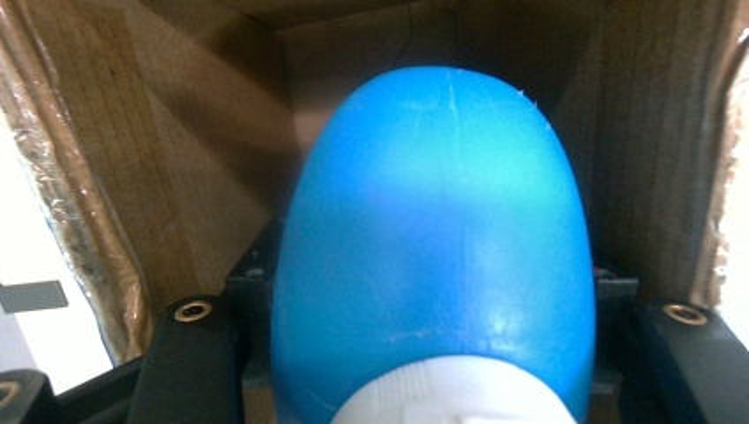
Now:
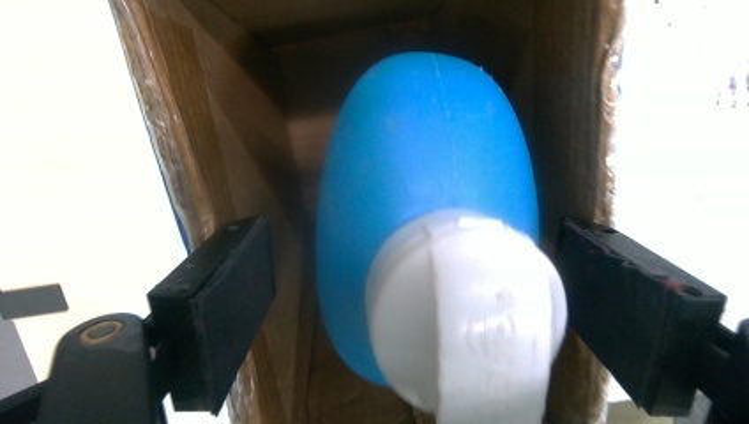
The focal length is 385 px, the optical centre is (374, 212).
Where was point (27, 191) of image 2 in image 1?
[19, 187]
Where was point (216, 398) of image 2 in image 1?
on the gripper
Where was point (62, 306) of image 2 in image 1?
[62, 302]
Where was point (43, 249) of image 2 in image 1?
[38, 246]
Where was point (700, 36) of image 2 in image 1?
out of view
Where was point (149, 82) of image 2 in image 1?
[28, 113]
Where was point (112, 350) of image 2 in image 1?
on the gripper
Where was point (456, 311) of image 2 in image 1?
out of view
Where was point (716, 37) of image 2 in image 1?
out of view
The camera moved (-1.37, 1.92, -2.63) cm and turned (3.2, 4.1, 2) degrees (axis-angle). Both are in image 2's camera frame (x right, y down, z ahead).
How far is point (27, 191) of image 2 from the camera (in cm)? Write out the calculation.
Same point in image 1: (19, 187)
Lens distortion: small
Corrected for the turn = (19, 187) rotated by (-3.2, -4.1, -2) degrees = (-36, 221)
Parallax in x = -36 - 27 = -63 px
Pixels from centre = -36 - 374 = -410 px
Depth = (focal length * move right - pixels from centre * move ahead) / parallax = (385 * (-1.37) - (-410) * (-2.63)) / (-63) = (-527.45 - 1078.3) / (-63) = -1605.75 / (-63) = 25.5 cm
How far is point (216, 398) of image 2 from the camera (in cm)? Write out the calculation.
Same point in image 1: it moves with the camera, so can't triangulate
Estimated depth ~ 6.8 cm
